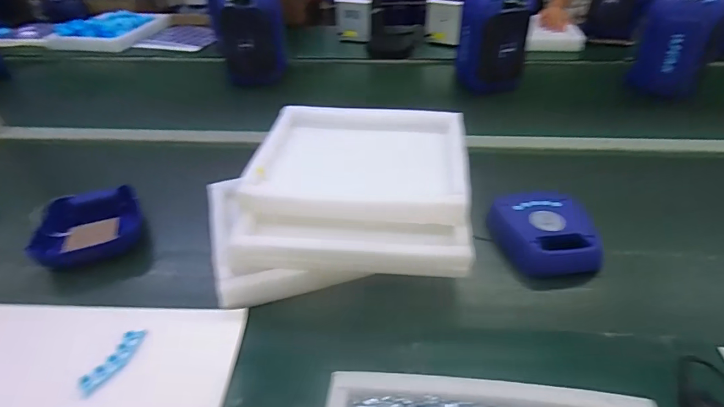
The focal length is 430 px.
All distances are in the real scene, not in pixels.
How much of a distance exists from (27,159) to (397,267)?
992 mm

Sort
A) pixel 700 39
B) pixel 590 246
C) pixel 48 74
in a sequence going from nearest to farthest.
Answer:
pixel 590 246 < pixel 700 39 < pixel 48 74

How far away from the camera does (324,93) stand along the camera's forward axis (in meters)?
1.583

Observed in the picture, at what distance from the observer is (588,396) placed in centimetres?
47.7

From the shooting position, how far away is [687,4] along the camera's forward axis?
104.0 centimetres

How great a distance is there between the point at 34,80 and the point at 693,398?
1.872 m

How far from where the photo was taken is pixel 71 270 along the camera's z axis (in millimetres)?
758

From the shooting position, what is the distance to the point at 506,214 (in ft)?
2.388

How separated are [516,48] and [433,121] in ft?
1.648

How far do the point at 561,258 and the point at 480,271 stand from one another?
5.02 inches

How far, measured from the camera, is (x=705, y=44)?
1063 mm

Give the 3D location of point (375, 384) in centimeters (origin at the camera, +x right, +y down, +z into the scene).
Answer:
(1.5, 20.7, 48.8)

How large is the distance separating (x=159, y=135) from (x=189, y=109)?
1.501 feet

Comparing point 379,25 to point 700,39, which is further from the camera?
point 379,25

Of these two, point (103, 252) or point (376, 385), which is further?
point (103, 252)

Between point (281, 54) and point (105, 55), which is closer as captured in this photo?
point (281, 54)

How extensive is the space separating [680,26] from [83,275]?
144.0 centimetres

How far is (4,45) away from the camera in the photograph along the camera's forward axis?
55.02 inches

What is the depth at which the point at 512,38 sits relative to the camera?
112.9cm

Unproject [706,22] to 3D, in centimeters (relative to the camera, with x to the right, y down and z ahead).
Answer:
(84.2, -44.2, 104.2)

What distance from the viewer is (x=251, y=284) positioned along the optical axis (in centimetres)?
62.4

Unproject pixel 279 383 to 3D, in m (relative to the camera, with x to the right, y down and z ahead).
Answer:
(-0.102, 0.224, 0.531)

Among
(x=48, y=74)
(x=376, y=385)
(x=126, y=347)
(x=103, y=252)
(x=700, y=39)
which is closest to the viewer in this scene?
(x=376, y=385)
